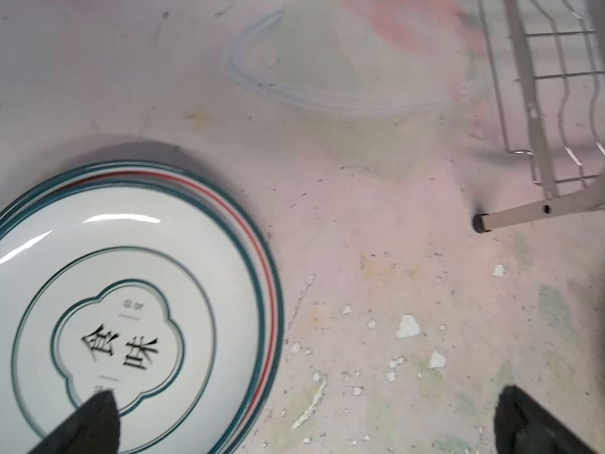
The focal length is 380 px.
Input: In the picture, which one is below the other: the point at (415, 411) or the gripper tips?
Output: The point at (415, 411)
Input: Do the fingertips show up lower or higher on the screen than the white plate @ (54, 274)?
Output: Lower
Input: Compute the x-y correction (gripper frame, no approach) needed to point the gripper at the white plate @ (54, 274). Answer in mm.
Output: Left by 161mm and down by 75mm
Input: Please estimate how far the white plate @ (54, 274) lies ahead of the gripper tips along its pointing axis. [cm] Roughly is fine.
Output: Roughly 13cm
